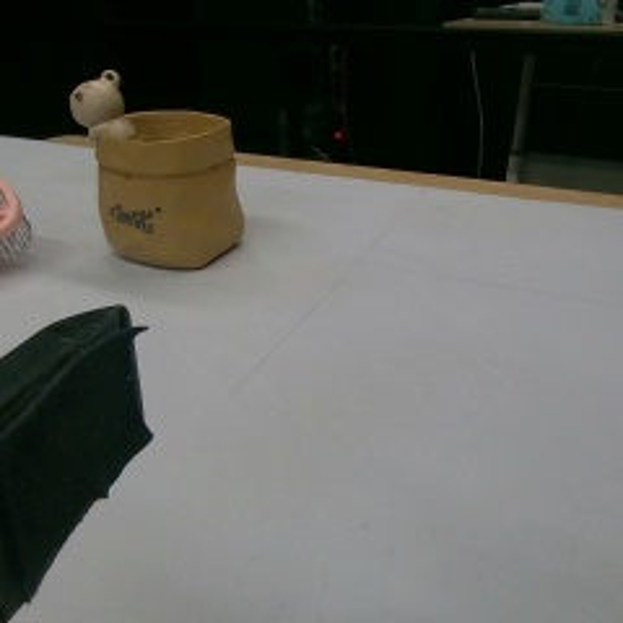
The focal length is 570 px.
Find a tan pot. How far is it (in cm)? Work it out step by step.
Pixel: (170, 206)
Opposite edges: (98, 192), (233, 186)
Apparent span = √((233 − 98)² + (192 − 186)²) = 135 px
Actual span ≈ 7.7 cm
Depth = focal length × actual span ÷ apparent span = 570 × 7.7 ÷ 135 = 32.5 cm
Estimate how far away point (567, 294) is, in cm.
30.5
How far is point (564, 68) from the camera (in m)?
1.572
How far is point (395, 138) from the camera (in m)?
1.887
